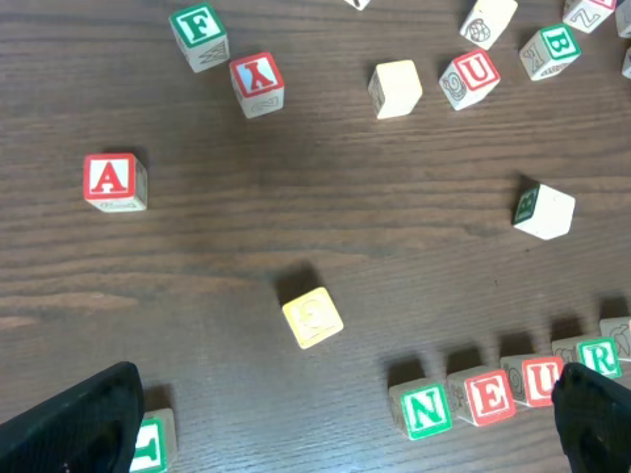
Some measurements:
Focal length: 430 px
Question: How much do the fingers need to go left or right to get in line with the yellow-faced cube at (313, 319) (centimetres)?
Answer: 1.9 centimetres to the left

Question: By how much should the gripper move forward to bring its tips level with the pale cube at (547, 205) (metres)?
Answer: approximately 0.222 metres

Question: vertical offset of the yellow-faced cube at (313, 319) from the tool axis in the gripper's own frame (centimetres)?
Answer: 9.3 centimetres down

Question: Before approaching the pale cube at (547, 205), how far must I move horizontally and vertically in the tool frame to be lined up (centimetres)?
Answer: 15.0 centimetres to the right / 4.5 centimetres down

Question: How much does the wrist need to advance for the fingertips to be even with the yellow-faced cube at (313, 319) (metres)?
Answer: approximately 0.148 metres

